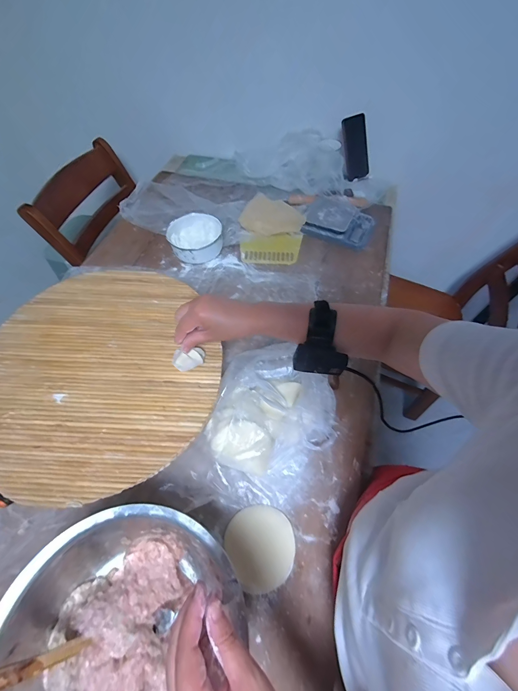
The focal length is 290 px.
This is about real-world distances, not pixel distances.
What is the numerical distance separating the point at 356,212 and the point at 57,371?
2.670ft

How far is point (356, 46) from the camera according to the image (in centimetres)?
68.5

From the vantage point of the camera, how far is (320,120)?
0.953m

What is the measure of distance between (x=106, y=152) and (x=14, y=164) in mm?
640

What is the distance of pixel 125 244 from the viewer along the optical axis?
0.800 meters

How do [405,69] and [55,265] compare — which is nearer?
[405,69]

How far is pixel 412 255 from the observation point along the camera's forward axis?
1156mm

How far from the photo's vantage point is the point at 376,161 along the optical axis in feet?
3.012

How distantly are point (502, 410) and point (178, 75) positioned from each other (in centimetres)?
153.7

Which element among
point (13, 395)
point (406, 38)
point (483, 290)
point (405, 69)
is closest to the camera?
point (13, 395)

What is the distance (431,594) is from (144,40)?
168.7 centimetres

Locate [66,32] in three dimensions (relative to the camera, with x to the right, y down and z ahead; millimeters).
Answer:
(-735, -1193, 1107)

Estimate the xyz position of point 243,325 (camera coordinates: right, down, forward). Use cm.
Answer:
(-2.2, -2.8, 40.4)

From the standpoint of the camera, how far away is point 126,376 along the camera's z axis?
1.538 feet

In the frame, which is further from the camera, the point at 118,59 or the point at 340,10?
the point at 118,59

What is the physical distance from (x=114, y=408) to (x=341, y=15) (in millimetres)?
972

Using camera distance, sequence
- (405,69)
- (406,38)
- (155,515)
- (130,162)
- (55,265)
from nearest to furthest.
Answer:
(155,515) < (406,38) < (405,69) < (55,265) < (130,162)

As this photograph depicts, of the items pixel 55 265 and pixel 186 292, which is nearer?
pixel 186 292

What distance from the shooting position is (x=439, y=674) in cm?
19.2

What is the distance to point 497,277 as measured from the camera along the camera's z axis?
1.011 metres

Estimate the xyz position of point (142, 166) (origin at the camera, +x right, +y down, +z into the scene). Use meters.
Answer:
(-0.588, -0.904, 1.464)

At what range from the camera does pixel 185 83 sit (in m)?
1.162

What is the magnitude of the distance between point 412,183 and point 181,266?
2.526 ft
